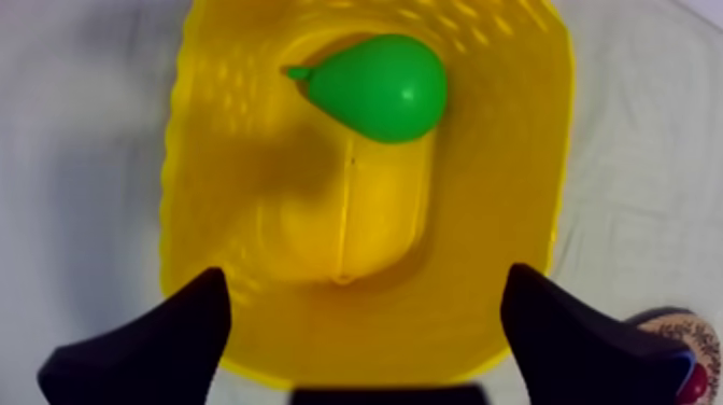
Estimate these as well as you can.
Input: Camera-to-pear at column 382, row 85 range?
Output: 216 millimetres
Input: Camera-to-point at column 164, row 84 range?
Output: 262 millimetres
Input: Camera-to-point at column 541, row 245 range?
Output: 198 millimetres
Input: Camera-to-point at column 189, row 251 range?
Output: 184 millimetres
Input: Camera-to-point at column 698, row 87 range?
Output: 310 millimetres
Input: Camera-to-point at column 480, row 221 range?
Output: 248 millimetres
